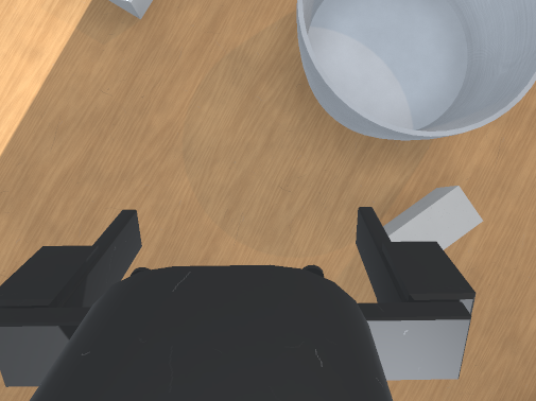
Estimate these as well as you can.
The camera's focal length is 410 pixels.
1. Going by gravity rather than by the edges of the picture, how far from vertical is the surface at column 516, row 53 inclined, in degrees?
7
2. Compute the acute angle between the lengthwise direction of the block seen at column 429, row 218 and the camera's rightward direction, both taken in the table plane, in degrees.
35
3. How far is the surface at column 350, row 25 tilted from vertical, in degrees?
90
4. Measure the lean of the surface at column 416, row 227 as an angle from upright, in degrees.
90
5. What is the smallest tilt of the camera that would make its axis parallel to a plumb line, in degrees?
2
